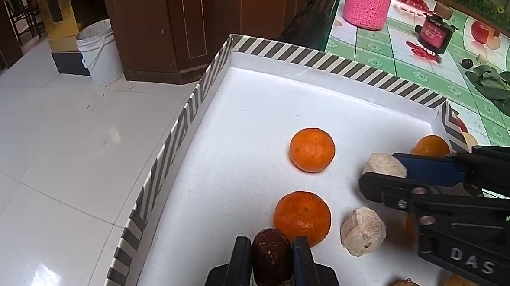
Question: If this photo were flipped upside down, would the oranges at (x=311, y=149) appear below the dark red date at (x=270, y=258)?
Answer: yes

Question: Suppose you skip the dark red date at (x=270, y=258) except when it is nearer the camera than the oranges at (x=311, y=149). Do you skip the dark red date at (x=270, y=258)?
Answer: no

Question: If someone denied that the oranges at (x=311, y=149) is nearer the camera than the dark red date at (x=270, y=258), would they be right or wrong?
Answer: right

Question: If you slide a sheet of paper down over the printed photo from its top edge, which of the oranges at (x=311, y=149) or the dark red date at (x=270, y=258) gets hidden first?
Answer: the oranges

